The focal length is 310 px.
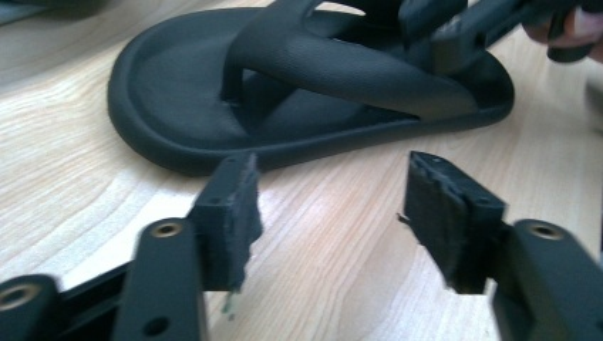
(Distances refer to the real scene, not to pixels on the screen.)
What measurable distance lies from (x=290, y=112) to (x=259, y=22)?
0.049 m

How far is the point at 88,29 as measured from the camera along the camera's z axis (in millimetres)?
181

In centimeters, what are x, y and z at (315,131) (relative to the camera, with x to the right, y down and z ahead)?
(0.7, -2.2, 17.3)

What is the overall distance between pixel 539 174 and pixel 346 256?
0.613 ft

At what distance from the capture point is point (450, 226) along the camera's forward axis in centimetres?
7.8

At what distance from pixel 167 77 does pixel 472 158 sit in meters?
0.211

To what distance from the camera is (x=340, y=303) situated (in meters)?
0.147

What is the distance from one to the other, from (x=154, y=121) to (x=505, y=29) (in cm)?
16.9

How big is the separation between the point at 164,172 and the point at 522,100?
312 mm

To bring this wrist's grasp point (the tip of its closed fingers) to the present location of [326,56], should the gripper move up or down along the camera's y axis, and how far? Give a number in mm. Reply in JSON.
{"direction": "up", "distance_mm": 56}

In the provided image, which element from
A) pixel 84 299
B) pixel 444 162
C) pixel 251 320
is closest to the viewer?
pixel 84 299

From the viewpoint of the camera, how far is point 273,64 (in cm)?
14.6

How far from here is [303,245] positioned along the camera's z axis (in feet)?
0.511

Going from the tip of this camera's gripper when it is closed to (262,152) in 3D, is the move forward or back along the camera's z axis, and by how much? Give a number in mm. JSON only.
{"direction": "forward", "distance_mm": 48}

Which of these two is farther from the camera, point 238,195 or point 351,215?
point 351,215

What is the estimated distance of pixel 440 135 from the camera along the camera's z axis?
0.227 metres

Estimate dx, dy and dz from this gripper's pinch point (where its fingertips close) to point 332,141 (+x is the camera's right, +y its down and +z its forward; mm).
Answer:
(7, -18, 63)

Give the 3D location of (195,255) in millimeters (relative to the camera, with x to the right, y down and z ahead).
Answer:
(-22, 17, 63)

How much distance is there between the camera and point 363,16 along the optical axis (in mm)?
238

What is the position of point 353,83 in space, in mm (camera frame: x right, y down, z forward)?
(25, -43, 151)

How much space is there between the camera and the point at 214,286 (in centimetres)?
7.6

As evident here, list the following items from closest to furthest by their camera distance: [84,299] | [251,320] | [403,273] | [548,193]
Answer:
[84,299] → [251,320] → [403,273] → [548,193]

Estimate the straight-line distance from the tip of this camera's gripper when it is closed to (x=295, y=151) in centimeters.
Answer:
5.8

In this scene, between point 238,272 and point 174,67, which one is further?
point 174,67

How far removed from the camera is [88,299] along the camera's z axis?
63 mm

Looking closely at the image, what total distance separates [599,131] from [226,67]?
1.175 ft

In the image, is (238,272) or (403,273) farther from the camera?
(403,273)
